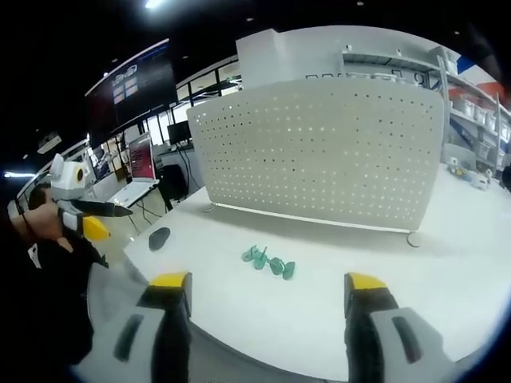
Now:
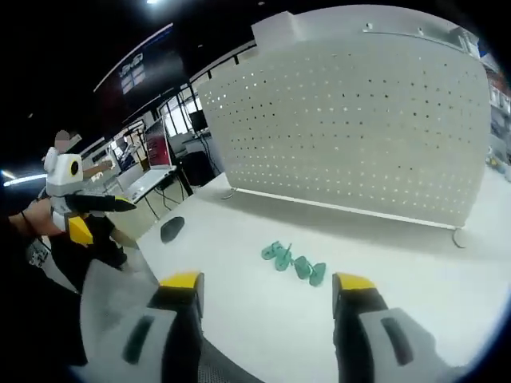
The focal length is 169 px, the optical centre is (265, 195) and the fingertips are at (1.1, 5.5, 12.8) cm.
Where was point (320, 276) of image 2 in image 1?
[291, 272]
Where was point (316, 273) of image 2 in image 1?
[288, 269]
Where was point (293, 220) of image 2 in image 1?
[267, 229]
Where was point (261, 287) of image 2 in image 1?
[243, 283]
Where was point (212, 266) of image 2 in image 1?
[199, 269]
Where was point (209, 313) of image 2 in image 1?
[197, 308]
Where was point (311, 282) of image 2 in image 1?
[284, 277]
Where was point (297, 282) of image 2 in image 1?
[272, 277]
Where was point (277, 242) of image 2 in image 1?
[255, 246]
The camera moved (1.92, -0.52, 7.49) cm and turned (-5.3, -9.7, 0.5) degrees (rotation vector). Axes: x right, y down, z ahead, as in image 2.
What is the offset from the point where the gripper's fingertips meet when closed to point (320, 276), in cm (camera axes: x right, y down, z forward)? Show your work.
In image 1: (291, 272)
Lens distortion: too large to triangulate
Depth by eye ≈ 24.2 cm
Right of the camera ≈ 8.9 cm
Down from the camera ≈ 13.1 cm
From the fingertips = (right, down, depth) - fingertips = (8.9, 13.1, 24.2) - (1.1, 5.5, 12.8) = (7.8, 7.6, 11.4) cm
Between the fingers? no
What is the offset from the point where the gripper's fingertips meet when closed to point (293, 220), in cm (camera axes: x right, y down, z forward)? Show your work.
In image 1: (267, 229)
Lens distortion: small
Without the rotation = (267, 229) rotated by (5.3, 9.7, -0.5) degrees = (296, 213)
Shift in y = 213 - 220 = -7 px, too small to triangulate
Depth by eye ≈ 38.6 cm
Right of the camera = (x - centre x) * depth / focal length = (293 - 265) * 38.6 / 169 = 6.4 cm
Down from the camera = (y - centre y) * depth / focal length = (220 - 195) * 38.6 / 169 = 5.7 cm
From the fingertips = (right, down, depth) - fingertips = (6.4, 5.7, 38.6) - (1.1, 5.5, 12.8) = (5.3, 0.2, 25.8) cm
Between the fingers? no
